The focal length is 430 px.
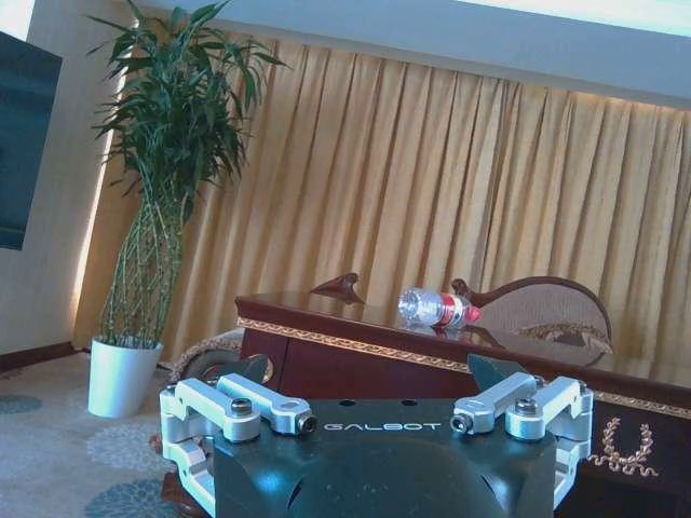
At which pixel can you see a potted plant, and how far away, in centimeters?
[161, 206], 210.6 centimeters

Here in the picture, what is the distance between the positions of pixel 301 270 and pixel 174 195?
3.062 ft

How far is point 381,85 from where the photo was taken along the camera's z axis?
278.8 cm

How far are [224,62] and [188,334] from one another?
1.623 meters

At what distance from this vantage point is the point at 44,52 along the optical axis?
1.953 meters

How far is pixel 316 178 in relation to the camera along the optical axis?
2774mm

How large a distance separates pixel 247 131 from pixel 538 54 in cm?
177.9

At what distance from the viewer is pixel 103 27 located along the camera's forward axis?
2497mm

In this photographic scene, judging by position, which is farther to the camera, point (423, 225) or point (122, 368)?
point (423, 225)

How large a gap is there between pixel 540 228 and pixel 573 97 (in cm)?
89.9

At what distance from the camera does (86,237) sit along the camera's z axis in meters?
2.761

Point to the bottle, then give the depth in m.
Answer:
(437, 309), 0.745 m

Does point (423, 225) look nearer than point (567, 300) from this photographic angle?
No

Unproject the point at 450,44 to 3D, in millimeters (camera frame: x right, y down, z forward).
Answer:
(591, -1246, 2403)

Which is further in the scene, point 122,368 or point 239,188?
point 239,188

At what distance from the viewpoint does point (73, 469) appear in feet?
5.073

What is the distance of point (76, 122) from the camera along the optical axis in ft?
8.153

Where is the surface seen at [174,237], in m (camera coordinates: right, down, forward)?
(-0.872, -0.132, 2.150)

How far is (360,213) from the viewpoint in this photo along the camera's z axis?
2.759 meters
